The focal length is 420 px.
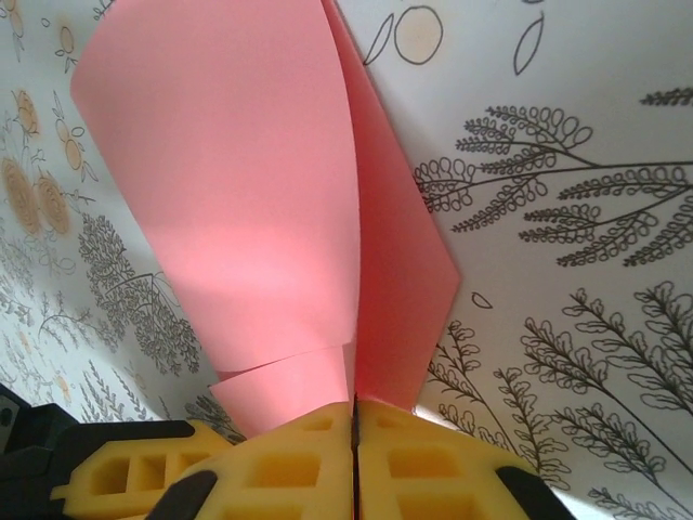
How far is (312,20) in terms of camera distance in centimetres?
8.2

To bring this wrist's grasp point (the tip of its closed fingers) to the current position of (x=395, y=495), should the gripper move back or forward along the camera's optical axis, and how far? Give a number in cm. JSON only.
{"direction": "back", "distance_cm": 3.7}

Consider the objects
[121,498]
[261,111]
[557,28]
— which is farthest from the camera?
[121,498]

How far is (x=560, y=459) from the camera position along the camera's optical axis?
0.080 m

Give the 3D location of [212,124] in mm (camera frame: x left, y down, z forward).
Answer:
(35, -35, 108)

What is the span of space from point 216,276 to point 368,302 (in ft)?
0.186

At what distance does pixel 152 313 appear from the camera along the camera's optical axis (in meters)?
0.165

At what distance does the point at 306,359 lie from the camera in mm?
115

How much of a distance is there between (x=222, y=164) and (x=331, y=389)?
2.60 inches

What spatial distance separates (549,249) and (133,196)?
0.133 metres

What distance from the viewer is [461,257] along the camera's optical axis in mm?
80

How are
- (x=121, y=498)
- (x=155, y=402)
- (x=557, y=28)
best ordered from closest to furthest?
1. (x=557, y=28)
2. (x=121, y=498)
3. (x=155, y=402)

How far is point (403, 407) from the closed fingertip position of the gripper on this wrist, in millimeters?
13

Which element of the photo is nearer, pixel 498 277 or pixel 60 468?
pixel 498 277

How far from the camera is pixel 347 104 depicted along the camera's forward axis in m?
0.083

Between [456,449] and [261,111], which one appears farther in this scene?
[261,111]

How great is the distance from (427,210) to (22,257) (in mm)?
265

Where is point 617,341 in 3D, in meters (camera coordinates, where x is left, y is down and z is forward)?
(-0.044, 0.013, 0.068)

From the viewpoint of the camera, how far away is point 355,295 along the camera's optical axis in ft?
0.318

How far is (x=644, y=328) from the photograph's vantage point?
6.5 centimetres

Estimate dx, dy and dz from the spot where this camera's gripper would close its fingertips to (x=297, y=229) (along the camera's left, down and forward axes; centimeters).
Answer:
(1.4, -4.3, 0.9)

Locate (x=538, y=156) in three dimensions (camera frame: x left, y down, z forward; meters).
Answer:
(-0.030, -0.016, 0.067)

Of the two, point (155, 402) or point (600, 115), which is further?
point (155, 402)

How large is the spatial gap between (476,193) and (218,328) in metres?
0.097

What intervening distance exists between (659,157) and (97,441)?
6.20 inches

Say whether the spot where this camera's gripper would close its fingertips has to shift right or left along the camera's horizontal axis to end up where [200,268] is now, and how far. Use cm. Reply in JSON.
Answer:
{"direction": "left", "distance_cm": 4.8}

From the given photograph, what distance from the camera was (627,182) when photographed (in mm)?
61
